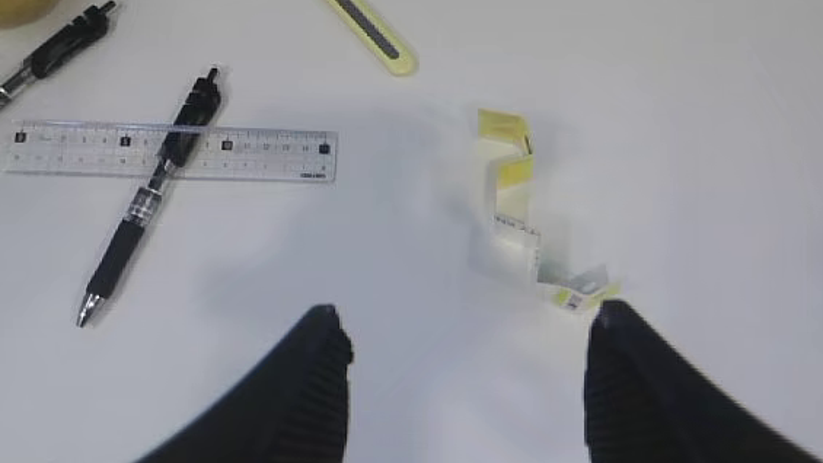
Operator: Should the gripper head left in the camera's view if it wants to get sideways closer to the pen seen at column 201, row 105?
Robot: yes
Operator: Should a planner that only sees the right half of the picture be able to grasp the pen seen at column 201, row 105?
Robot: no
